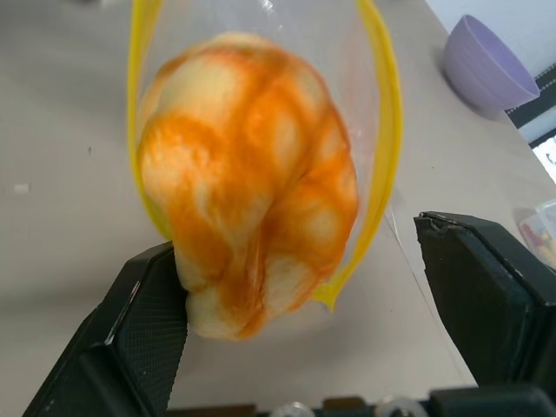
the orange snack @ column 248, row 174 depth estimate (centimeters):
6
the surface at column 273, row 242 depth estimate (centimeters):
7
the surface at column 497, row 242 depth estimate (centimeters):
7
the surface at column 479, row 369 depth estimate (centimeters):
7
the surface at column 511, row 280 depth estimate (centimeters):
6
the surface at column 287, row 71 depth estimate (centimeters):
7
